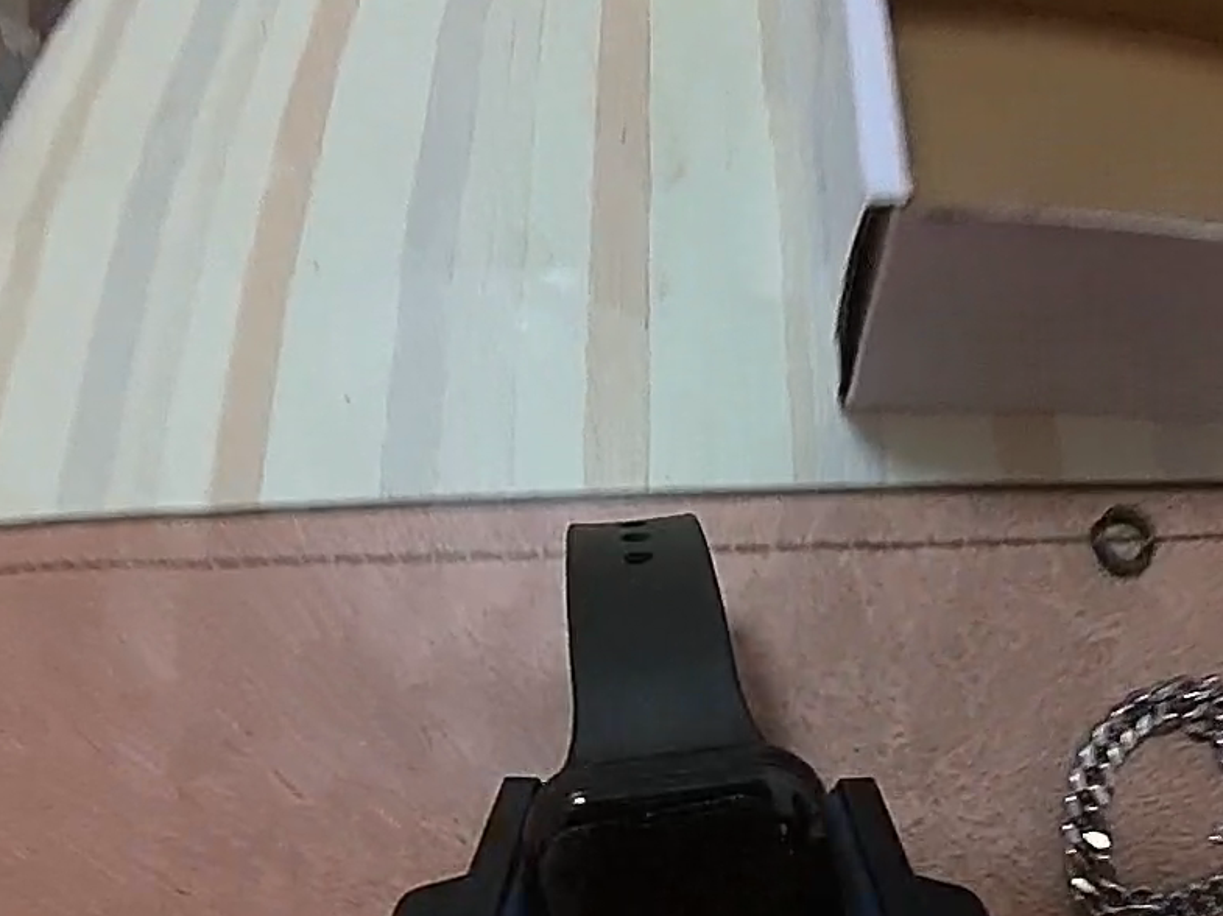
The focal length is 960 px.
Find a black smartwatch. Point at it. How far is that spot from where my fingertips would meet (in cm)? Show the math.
Where the fingertips would meet: at (681, 802), depth ≈ 13.1 cm
Black smartwatch: at (681, 857), depth ≈ 9.7 cm
Ahead = object depth - fingertip depth = 9.7 - 13.1 = -3.4 cm
Right of the fingertips ≈ 0.0 cm
Down from the fingertips ≈ -0.3 cm
Distance = √(ahead² + right² + down²) = √((-3.4)² + 0.0² + (-0.3)²) = 3.4 cm
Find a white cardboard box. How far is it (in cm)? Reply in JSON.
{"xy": [1201, 105], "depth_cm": 19.6}
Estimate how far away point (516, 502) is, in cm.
18.3
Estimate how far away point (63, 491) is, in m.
0.19
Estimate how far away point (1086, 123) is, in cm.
19.6
